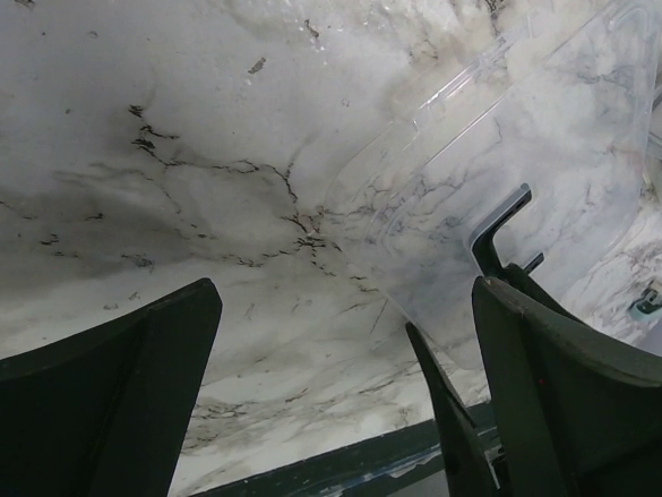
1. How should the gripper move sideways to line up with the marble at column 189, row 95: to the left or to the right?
left
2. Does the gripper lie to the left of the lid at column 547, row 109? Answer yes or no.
yes
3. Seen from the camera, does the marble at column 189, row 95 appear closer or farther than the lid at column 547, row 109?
closer
